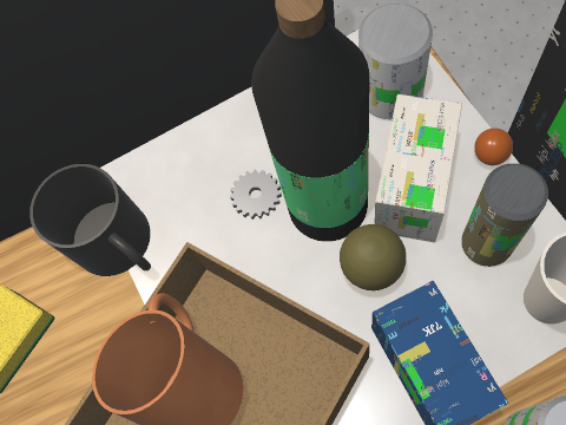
Input: Order the gear at 262,201 and the point at 460,380 by distance to the camera: which is closest?
Output: The point at 460,380
Input: Compute the depth of the ball at 493,146 in camera coordinates. Answer in millimeters.
Output: Around 625 mm
Input: Can you tell how far the point at 91,13 is from the camera (millimeters)?
Output: Around 866 mm
Input: Which one is more in the foreground, the point at 394,320 or the point at 172,110?
Output: The point at 394,320
Input: What depth does the camera see the point at 221,384 at (millimeters)?
Output: Around 531 mm
Input: Estimate depth: the point at 397,344. Answer in millimeters.
Output: Around 523 mm
